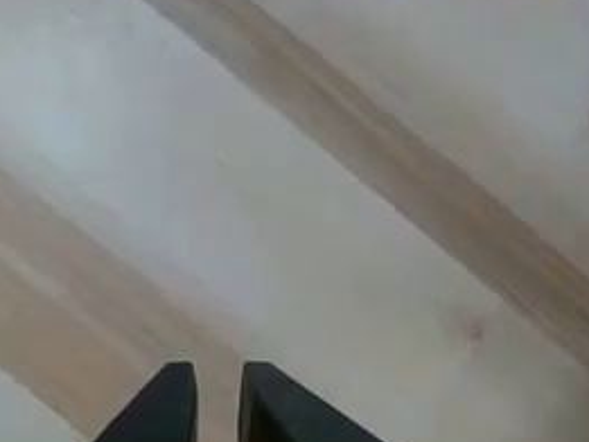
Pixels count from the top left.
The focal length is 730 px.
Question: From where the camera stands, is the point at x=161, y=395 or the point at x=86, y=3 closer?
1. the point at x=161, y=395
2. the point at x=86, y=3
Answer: 1

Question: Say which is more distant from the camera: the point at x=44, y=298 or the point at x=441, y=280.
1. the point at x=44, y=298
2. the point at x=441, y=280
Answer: 2

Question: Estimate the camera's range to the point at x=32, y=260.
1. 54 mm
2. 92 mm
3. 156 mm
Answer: 3

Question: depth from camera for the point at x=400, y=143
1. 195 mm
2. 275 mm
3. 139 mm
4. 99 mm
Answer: 1

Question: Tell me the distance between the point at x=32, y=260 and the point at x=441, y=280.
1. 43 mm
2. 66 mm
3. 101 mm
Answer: 3

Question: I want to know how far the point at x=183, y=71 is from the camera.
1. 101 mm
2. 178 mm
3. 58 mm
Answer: 2

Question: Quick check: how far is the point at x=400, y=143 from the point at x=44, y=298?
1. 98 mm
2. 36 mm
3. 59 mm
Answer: 1

